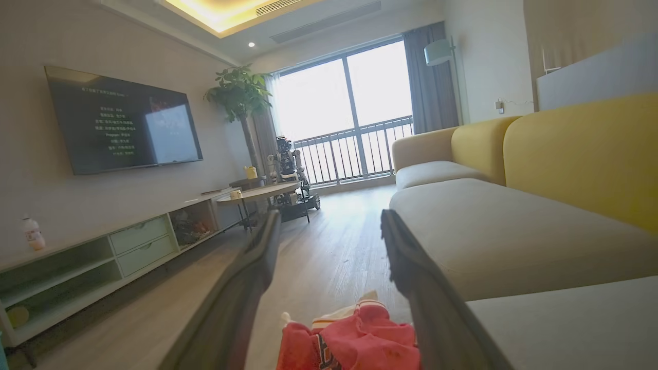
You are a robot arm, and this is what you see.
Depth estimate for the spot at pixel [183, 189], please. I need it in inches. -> 98.8 inches.
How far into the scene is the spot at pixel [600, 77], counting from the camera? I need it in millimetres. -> Close to 1073 millimetres.
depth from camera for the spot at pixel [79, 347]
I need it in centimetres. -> Roughly 121.4 centimetres.
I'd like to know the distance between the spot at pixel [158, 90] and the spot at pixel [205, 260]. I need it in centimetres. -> Straight line: 167.7 centimetres.
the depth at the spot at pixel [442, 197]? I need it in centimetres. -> It's about 123.3 centimetres away.
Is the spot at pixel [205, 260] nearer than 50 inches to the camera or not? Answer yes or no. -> no
